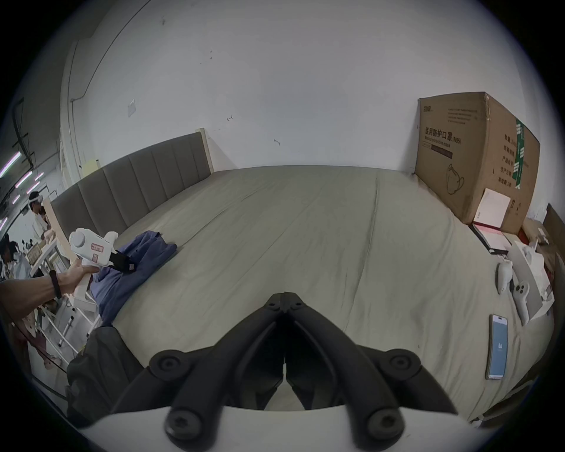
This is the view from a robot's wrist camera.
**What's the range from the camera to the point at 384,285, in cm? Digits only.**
28.7

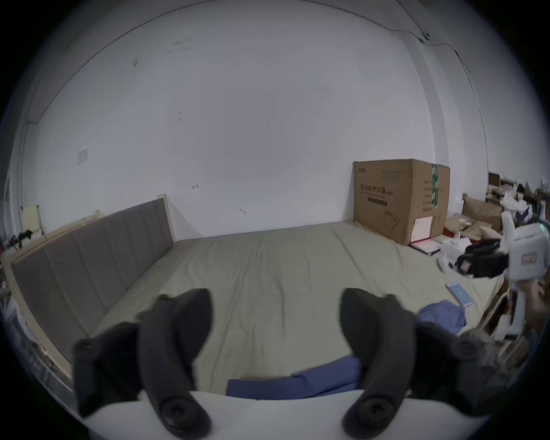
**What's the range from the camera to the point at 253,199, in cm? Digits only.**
117.9

